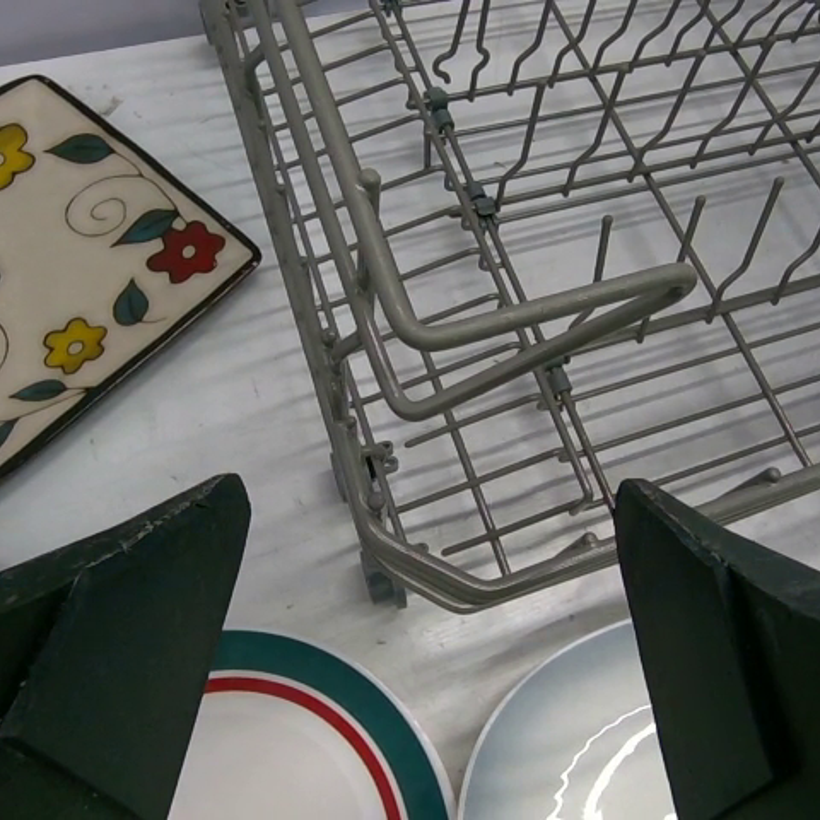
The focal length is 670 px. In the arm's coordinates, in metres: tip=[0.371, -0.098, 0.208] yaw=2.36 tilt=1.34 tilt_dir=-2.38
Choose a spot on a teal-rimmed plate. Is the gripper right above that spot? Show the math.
Teal-rimmed plate: at (299, 735)
Going straight down, the gripper lands at: (417, 543)
Offset right in the picture: about -0.043 m
Offset up in the picture: about -0.049 m
Picture right, in the arm's axes = (cos(yaw), sin(yaw)) = (cos(2.36), sin(2.36)) = (-0.710, 0.704)
Picture up, in the arm's axes = (-sin(yaw), cos(yaw)) = (-0.704, -0.710)
Move = offset right * picture right + offset up * picture up = -0.043 * (-0.710, 0.704) + (-0.049) * (-0.704, -0.710) = (0.065, 0.005) m
Goal = tip + move = (0.371, -0.098) + (0.065, 0.005) = (0.436, -0.093) m
Length of the move = sqrt(0.065^2 + 0.005^2) = 0.065 m
Lined up (within 0.02 m)? 0.065 >= 0.02, so no
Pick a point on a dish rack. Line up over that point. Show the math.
Dish rack: at (598, 243)
Going straight down, the gripper lands at: (417, 543)
Offset right in the picture: about 0.113 m
Offset up in the picture: about 0.231 m
Picture right, in the arm's axes = (cos(yaw), sin(yaw)) = (cos(2.36), sin(2.36)) = (-0.710, 0.704)
Picture up, in the arm's axes = (-sin(yaw), cos(yaw)) = (-0.704, -0.710)
Move = offset right * picture right + offset up * picture up = 0.113 * (-0.710, 0.704) + 0.231 * (-0.704, -0.710) = (-0.243, -0.084) m
Goal = tip + move = (0.371, -0.098) + (-0.243, -0.084) = (0.128, -0.182) m
Length of the move = sqrt((-0.243)^2 + (-0.084)^2) = 0.257 m
Lined up before the move (within 0.02 m)? 0.257 >= 0.02, so no
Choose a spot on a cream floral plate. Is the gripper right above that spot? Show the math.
Cream floral plate: at (67, 257)
Going straight down, the gripper lands at: (417, 543)
Offset right in the picture: about -0.198 m
Offset up in the picture: about 0.195 m
Picture right, in the arm's axes = (cos(yaw), sin(yaw)) = (cos(2.36), sin(2.36)) = (-0.710, 0.704)
Picture up, in the arm's axes = (-sin(yaw), cos(yaw)) = (-0.704, -0.710)
Move = offset right * picture right + offset up * picture up = -0.198 * (-0.710, 0.704) + 0.195 * (-0.704, -0.710) = (0.003, -0.278) m
Goal = tip + move = (0.371, -0.098) + (0.003, -0.278) = (0.374, -0.376) m
Length of the move = sqrt(0.003^2 + (-0.278)^2) = 0.278 m
Lined up (within 0.02 m)? 0.278 >= 0.02, so no
